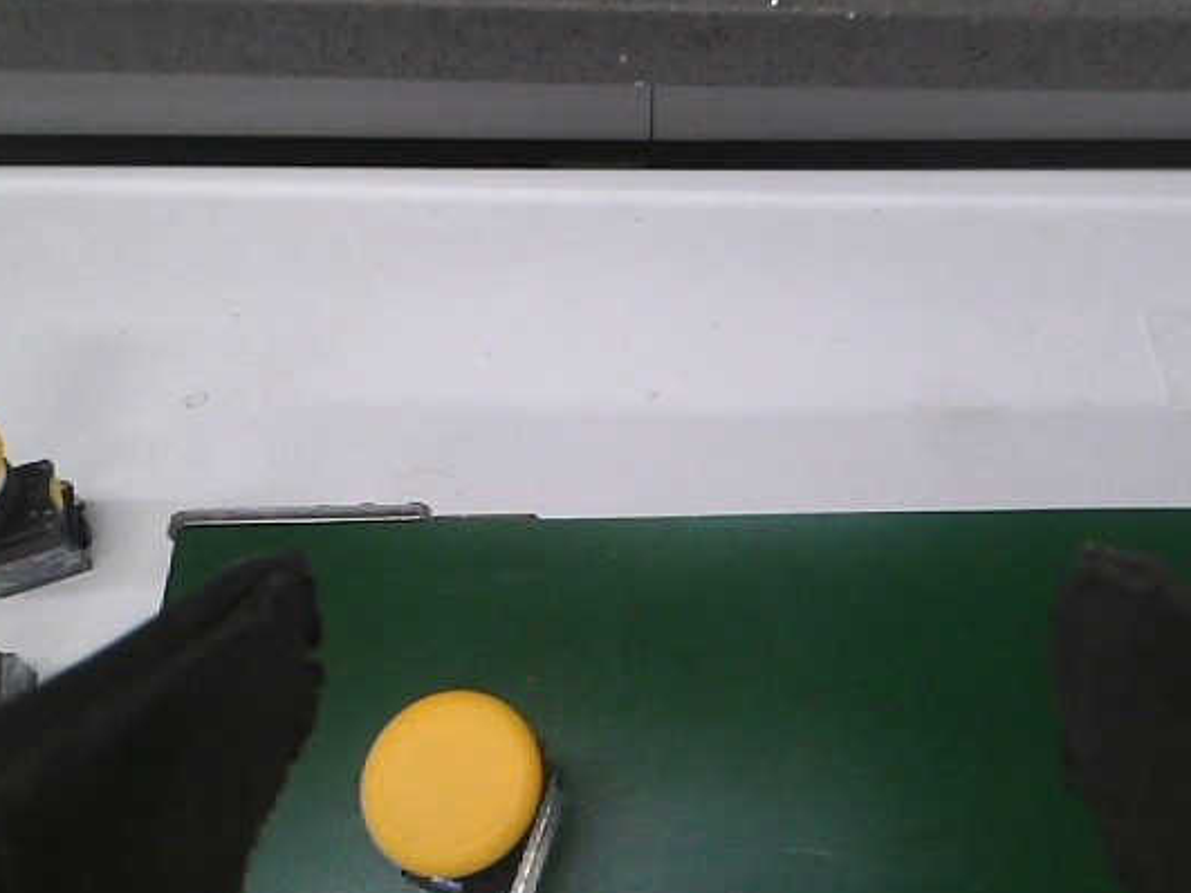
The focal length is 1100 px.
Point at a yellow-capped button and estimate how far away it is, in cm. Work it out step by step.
Position in the image: (454, 786)
Edges: (388, 725), (516, 841)
Span in the image = sqrt((516 - 388)^2 + (841 - 725)^2) = 173 px
Actual span: about 4.0 cm
Depth = focal length * actual span / span in the image = 1100 * 4.0 / 173 = 25.4 cm
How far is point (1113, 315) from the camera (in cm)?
47.6
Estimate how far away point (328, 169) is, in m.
0.50
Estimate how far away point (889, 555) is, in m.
0.34
